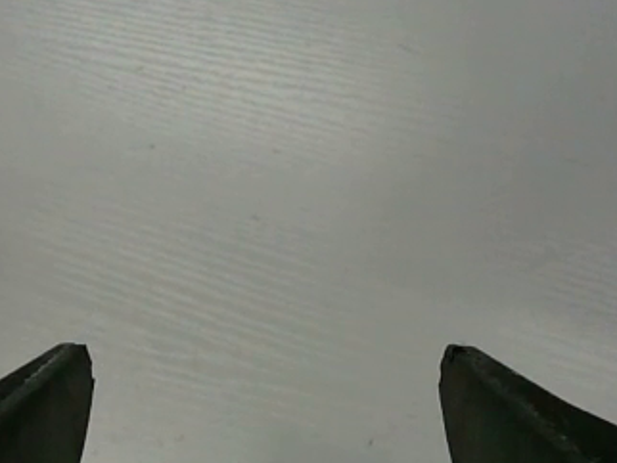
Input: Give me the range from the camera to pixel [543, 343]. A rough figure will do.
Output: Close to 26 cm.
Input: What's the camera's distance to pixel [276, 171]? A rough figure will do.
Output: 28 cm.
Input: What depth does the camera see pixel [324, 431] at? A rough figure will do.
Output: Pixel [324, 431] sits about 27 cm away.
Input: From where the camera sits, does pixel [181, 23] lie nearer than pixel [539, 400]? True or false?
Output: False
